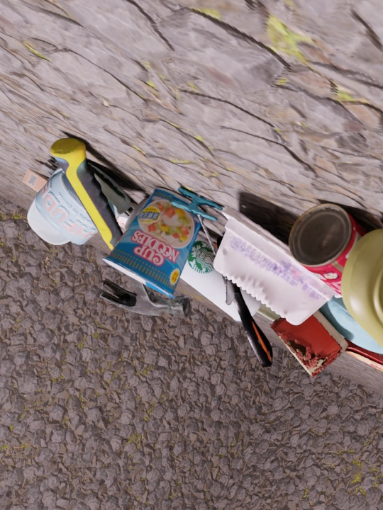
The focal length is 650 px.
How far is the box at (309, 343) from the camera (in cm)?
89.7
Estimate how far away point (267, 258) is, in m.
0.633
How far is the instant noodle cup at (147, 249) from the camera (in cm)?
78.4
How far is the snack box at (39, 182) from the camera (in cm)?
106.4
